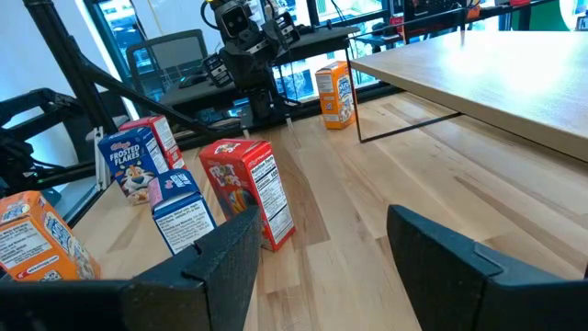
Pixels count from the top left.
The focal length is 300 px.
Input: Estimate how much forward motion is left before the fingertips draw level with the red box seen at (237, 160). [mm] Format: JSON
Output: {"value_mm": 177}
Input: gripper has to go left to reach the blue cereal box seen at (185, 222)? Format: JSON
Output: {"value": true}
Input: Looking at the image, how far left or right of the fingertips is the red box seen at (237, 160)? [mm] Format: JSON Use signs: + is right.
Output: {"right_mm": -71}
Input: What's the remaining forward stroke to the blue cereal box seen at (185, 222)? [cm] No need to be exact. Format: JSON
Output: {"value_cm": 11}
